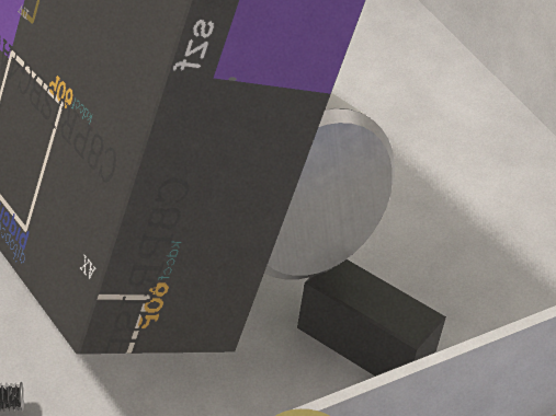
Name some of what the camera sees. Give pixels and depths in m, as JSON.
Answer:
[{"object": "block", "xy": [367, 319], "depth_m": 0.526}]

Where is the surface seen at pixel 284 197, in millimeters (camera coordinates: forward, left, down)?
(443, -2, -4)

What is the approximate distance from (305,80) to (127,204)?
2.81 inches

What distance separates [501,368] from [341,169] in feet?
0.32

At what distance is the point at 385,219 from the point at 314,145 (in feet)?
0.44

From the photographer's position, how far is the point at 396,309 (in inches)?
20.89

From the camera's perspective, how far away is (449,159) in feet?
2.12

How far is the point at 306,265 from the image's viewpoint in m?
0.51

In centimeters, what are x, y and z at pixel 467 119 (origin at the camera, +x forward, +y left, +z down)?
(67.0, -9.8, -4.5)

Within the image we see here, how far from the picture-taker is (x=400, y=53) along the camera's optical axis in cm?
70.5

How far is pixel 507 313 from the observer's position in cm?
57.7

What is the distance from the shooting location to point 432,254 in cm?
59.9

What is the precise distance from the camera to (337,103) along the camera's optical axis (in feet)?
1.64

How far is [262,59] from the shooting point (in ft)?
1.34
